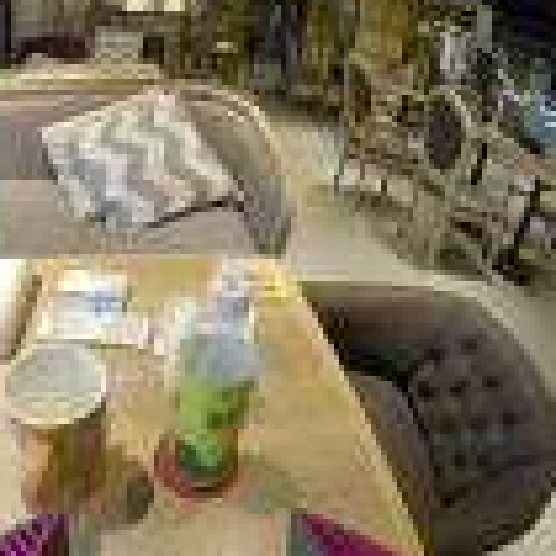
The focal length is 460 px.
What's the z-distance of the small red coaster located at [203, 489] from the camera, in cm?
41.2
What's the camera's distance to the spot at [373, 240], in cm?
274.8
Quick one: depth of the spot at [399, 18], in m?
5.723
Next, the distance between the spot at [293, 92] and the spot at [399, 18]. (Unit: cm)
207.5
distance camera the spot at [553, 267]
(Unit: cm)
326.8
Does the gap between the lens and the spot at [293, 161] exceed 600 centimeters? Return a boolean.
false
